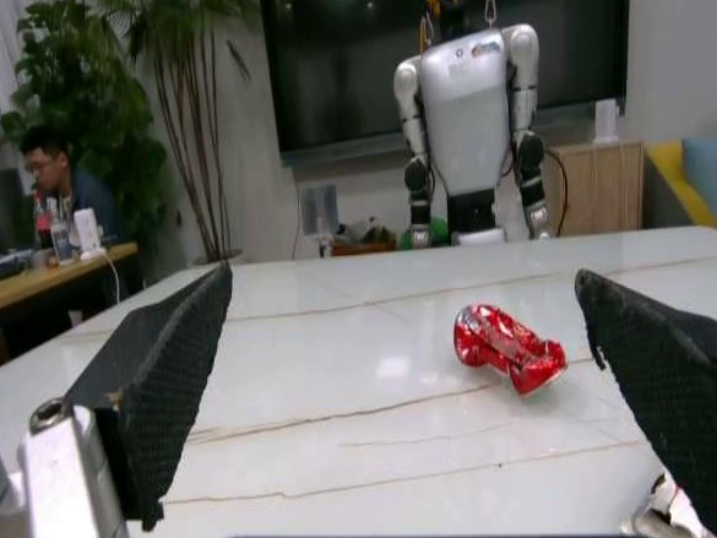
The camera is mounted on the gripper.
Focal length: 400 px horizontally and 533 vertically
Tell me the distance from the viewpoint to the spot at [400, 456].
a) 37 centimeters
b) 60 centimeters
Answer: a) 37 centimeters
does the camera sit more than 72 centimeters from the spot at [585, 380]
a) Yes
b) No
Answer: b) No
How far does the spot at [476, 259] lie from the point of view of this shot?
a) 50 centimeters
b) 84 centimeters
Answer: b) 84 centimeters
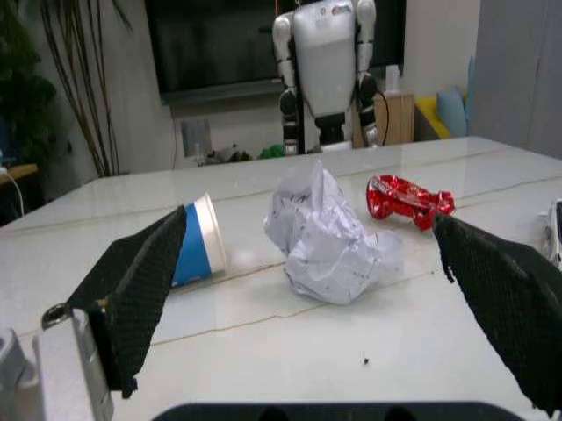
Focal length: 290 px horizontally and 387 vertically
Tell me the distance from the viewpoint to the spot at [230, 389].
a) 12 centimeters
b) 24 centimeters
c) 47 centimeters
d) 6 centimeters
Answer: b) 24 centimeters
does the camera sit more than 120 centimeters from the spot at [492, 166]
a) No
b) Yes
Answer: a) No
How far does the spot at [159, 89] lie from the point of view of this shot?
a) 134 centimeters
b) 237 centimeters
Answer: b) 237 centimeters
